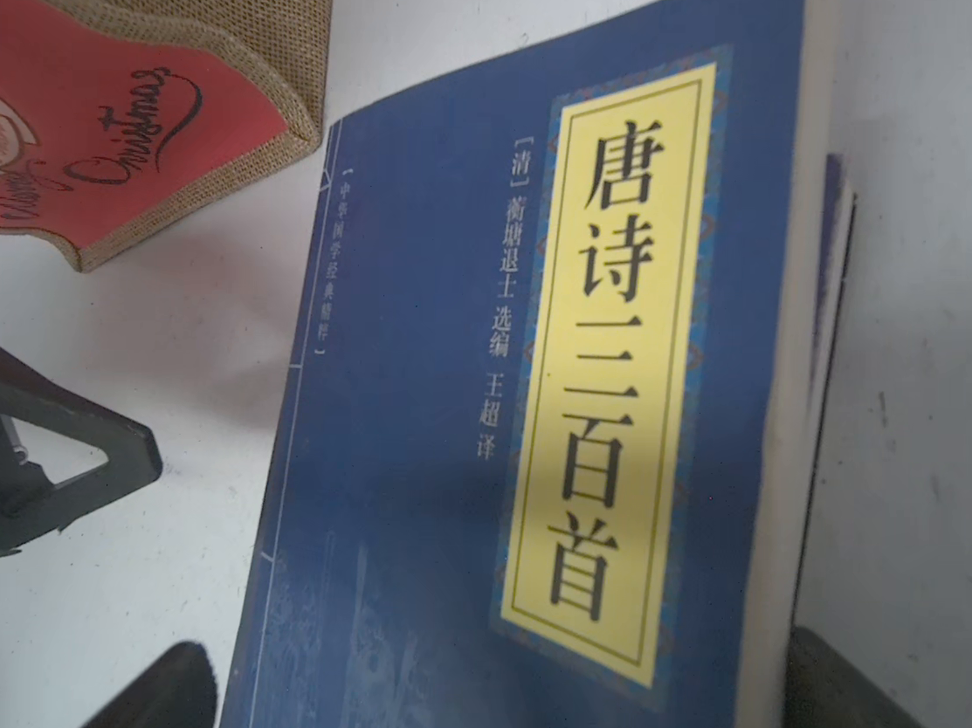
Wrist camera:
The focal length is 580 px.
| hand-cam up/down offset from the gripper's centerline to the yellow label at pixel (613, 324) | 5 cm up |
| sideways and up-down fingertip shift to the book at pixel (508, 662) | 1 cm to the right, 0 cm up |
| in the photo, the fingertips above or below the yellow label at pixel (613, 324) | Below |
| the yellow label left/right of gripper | Right |
